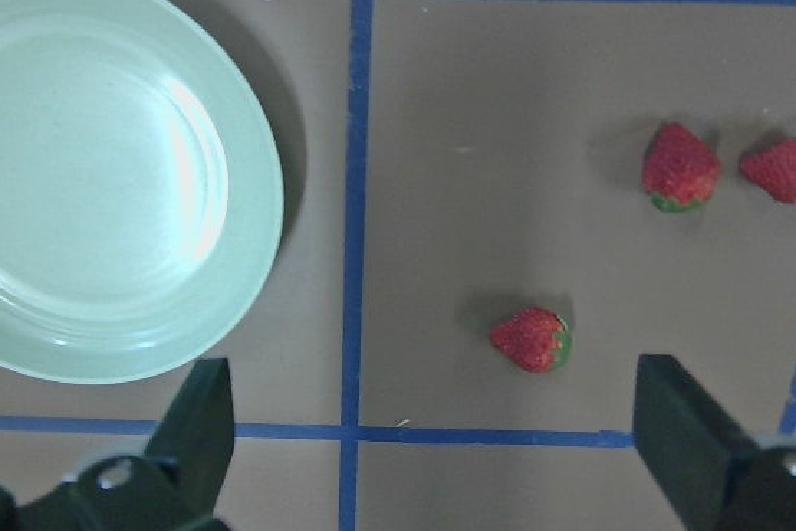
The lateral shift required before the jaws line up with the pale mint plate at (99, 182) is 14.8 cm to the left.
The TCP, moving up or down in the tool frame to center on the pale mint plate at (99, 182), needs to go 1.9 cm up.
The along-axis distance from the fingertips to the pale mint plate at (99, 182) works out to 16.0 cm.
